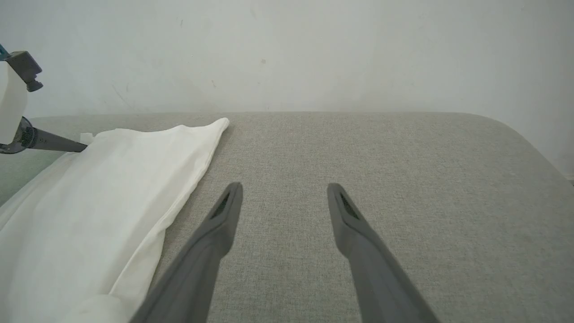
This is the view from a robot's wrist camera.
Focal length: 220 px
Range to pixel 117,171? [millimeters] Leave out the unit.
269

I'd like the distance from the camera to pixel 261,115. [millimeters] Leave out the unit.
379

Work out which of pixel 87,37 and pixel 489,130 is closer to the camera.
pixel 489,130

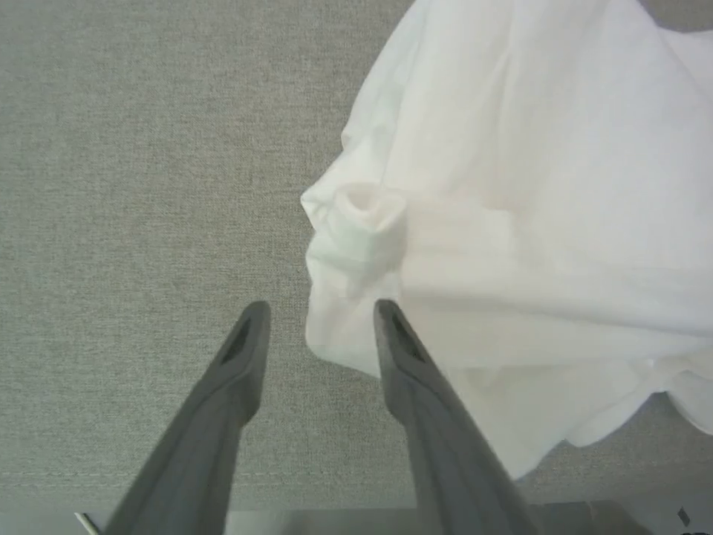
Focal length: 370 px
Range to pixel 220,140? [millimeters] Leave out the unit.
168

I'd like the distance from the camera to pixel 80,380. [millimeters] Leave out the unit.
152

